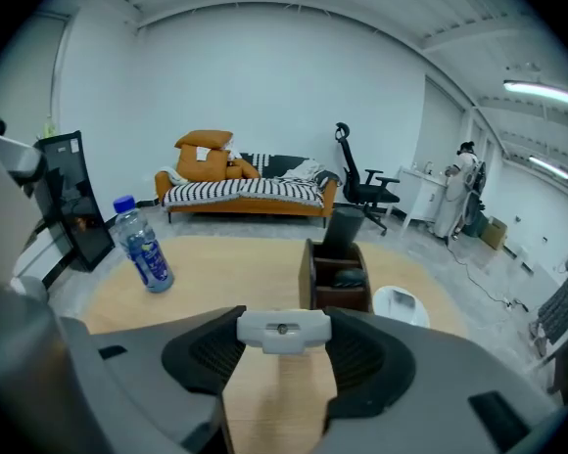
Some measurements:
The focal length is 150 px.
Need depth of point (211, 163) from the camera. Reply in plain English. Estimated at 132 centimeters.
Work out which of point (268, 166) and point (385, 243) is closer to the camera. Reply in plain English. Point (385, 243) sits closer.
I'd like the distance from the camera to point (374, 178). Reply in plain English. Its depth is about 185 centimeters.
